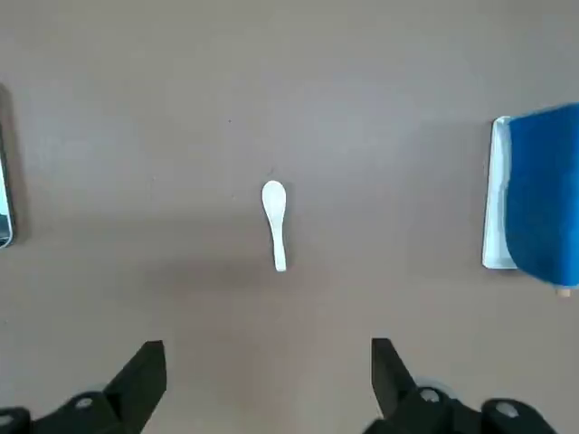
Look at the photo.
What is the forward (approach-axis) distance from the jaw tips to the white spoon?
39.0 centimetres

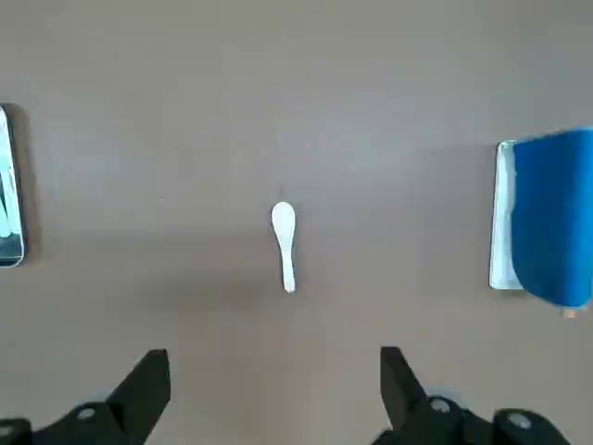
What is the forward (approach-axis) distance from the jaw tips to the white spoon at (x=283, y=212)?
41.6 centimetres

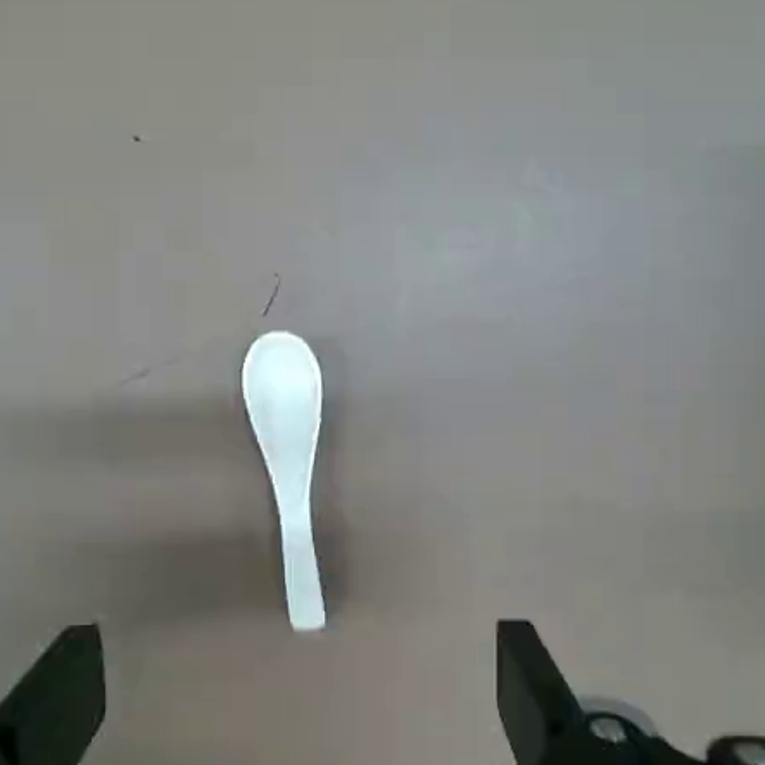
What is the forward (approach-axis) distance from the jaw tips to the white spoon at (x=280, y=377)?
15.0 centimetres

